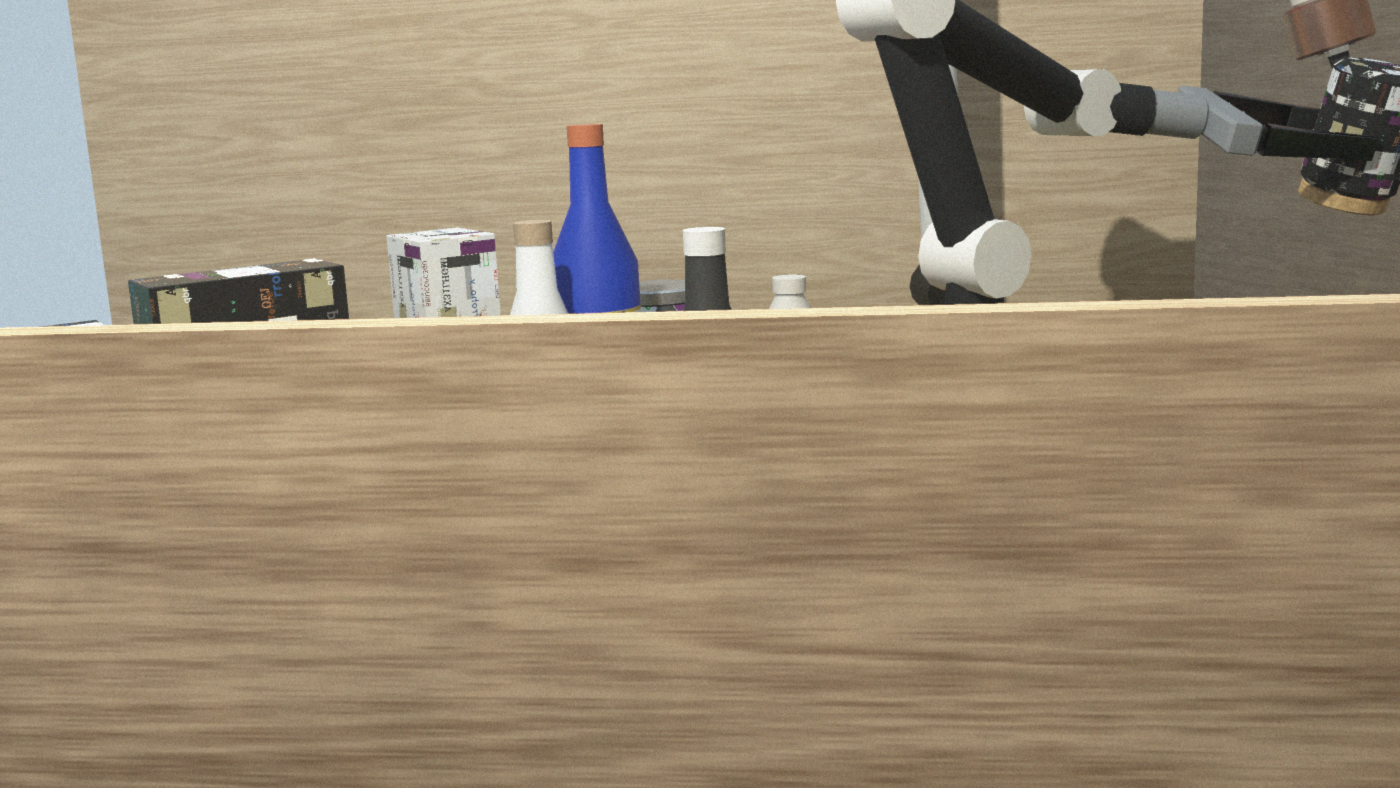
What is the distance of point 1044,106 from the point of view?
126.1 centimetres

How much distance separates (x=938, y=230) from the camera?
1.121 m

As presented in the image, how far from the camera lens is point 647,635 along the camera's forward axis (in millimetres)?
621

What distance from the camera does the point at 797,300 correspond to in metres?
1.274

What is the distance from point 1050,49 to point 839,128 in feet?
0.798

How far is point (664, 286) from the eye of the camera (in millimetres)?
1390

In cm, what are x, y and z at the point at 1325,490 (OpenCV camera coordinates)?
(24.9, 3.8, 57.2)

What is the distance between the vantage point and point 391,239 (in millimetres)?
1295

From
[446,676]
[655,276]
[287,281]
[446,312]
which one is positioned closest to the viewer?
[446,676]

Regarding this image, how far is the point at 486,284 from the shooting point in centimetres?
128.1

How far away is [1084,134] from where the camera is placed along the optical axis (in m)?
1.308

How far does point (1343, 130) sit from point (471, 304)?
81.7 centimetres

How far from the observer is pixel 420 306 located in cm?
126.2

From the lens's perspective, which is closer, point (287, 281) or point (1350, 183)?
point (287, 281)

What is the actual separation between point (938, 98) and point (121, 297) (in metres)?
1.134

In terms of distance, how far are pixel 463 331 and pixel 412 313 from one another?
27.57 inches

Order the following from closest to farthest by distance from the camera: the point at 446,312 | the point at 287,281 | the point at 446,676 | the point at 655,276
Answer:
the point at 446,676 < the point at 287,281 < the point at 446,312 < the point at 655,276

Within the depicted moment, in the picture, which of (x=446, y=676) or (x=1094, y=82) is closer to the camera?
(x=446, y=676)

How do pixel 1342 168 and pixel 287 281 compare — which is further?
pixel 1342 168

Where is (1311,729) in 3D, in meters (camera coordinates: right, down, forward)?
(0.253, 0.139, 0.595)

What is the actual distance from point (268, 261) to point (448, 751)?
1.203 m

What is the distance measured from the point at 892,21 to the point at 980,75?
6.61 inches

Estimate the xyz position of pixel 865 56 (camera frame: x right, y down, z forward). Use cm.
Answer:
(18.4, -37.4, 159.3)
